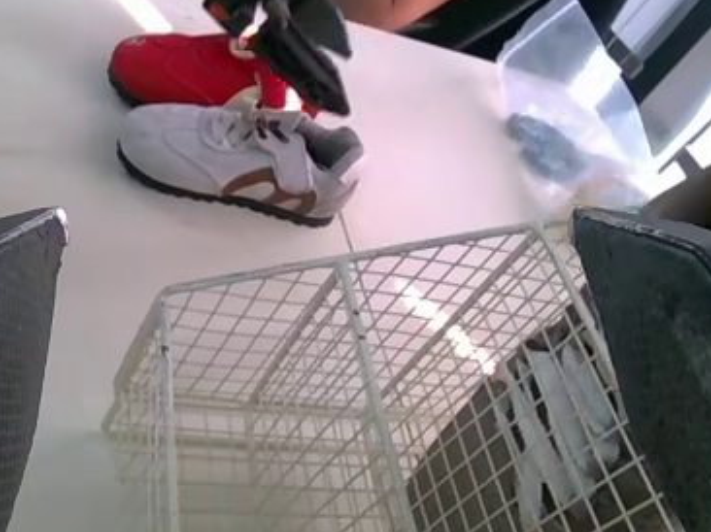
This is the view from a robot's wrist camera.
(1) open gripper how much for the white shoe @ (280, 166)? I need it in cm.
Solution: 6.2 cm.
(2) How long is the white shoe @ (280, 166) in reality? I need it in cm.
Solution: 15.4 cm.
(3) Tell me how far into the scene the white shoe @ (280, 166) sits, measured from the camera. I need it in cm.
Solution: 48.3 cm.
